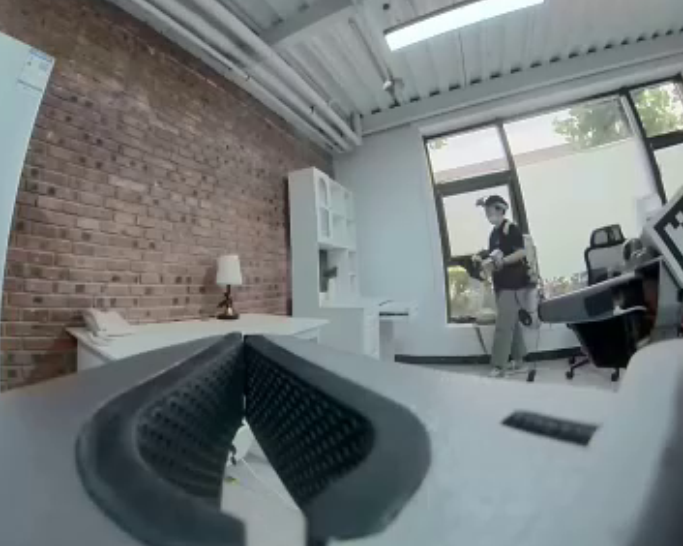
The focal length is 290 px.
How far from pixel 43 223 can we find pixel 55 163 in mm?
269

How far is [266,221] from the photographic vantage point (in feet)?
7.265

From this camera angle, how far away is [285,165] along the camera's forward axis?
2527 mm

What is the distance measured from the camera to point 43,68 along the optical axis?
32.1 centimetres

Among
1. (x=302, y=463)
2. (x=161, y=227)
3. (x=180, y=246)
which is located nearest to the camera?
(x=302, y=463)

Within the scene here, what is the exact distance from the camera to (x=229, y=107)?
1.795 meters

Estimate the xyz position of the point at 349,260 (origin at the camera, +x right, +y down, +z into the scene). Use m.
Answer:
(0.080, -0.124, 3.058)

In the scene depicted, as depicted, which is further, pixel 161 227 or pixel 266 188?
pixel 266 188

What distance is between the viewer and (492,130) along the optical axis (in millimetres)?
3352

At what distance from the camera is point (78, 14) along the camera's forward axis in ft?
2.160

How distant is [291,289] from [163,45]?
2131 millimetres

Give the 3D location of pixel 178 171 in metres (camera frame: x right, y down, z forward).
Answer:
(-0.895, -0.555, 1.393)

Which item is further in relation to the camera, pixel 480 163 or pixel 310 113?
pixel 480 163

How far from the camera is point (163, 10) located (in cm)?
99.3

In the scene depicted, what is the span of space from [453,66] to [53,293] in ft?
12.191

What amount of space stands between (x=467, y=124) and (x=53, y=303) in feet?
13.663

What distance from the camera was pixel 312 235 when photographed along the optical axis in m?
2.368
